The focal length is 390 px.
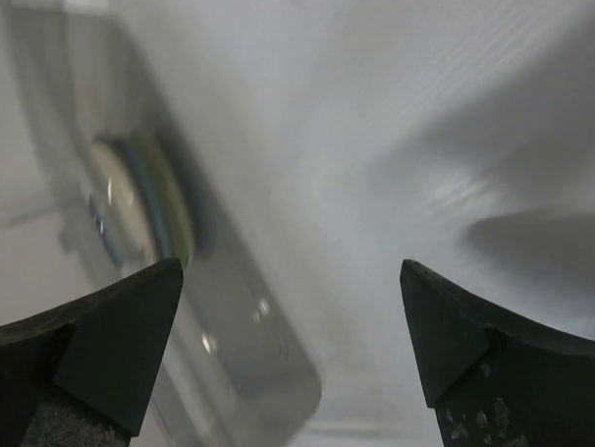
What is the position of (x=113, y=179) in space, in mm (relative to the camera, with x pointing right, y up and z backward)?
(-159, 38, -334)

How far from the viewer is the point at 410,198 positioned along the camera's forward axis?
16.3cm

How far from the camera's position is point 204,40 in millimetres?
249

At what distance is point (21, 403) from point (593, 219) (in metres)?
0.147

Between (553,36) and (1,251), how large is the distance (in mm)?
1053

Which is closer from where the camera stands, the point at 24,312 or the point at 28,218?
the point at 24,312

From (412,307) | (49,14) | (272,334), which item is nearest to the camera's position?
(412,307)

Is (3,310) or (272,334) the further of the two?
(3,310)

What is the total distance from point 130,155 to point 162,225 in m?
0.067

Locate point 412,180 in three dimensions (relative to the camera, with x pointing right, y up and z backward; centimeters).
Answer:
(4.8, 1.8, -15.9)

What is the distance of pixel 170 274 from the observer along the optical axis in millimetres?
139

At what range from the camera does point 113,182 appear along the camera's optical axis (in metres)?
0.336

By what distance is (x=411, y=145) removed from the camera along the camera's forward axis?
0.503 feet

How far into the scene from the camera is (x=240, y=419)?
0.491 meters

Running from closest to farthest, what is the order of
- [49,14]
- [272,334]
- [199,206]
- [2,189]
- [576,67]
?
[576,67], [272,334], [199,206], [49,14], [2,189]

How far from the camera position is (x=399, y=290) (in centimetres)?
18.8

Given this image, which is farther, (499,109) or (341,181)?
(341,181)

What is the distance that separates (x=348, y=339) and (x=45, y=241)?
35.56 inches

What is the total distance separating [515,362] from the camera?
0.068 meters

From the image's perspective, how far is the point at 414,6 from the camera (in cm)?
13.2

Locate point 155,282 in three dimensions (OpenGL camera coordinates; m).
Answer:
(-0.046, -0.019, -0.125)

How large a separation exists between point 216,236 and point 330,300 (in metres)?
0.147

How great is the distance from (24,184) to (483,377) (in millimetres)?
974
